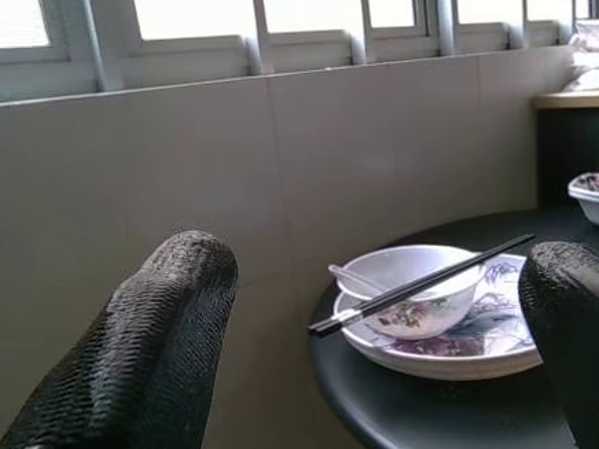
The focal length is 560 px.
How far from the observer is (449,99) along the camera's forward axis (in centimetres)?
82.4

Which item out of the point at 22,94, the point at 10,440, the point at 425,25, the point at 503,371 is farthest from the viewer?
the point at 425,25

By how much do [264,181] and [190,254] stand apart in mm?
570

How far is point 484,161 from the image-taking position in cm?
88.2

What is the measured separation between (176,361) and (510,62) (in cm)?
93.9

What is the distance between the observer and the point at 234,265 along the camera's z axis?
0.103 metres

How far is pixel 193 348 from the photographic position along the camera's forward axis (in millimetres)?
79

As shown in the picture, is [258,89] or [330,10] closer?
[258,89]

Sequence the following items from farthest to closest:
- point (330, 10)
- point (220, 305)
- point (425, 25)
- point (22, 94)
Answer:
point (425, 25)
point (330, 10)
point (22, 94)
point (220, 305)

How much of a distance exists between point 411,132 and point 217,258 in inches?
28.68

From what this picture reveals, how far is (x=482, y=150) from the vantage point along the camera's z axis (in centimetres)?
87.9

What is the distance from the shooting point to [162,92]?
0.574 meters

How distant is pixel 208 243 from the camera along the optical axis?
0.098m

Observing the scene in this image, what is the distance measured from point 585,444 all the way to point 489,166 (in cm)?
86.7

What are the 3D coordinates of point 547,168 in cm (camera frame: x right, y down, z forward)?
(43.9, -9.9, 95.5)

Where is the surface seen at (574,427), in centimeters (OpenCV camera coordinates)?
(4.2, 3.1, 8.2)

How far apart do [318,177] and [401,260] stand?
0.193 meters

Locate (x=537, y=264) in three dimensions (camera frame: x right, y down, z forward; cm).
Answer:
(4.1, 0.7, 9.3)

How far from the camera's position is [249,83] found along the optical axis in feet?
2.072

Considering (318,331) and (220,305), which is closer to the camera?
(220,305)

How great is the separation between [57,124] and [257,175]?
217 mm

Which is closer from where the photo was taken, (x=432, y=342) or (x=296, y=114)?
(x=432, y=342)

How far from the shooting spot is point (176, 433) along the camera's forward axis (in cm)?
7.2
